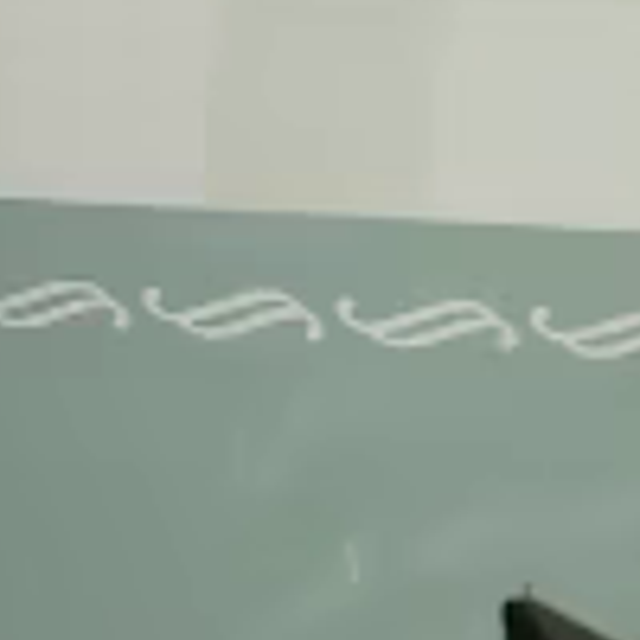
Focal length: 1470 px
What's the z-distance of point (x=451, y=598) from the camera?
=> 30.9 cm
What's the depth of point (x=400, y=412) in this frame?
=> 30.2 cm
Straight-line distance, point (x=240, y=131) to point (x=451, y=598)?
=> 10.7 cm
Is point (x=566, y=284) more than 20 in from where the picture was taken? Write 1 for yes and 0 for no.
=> 0
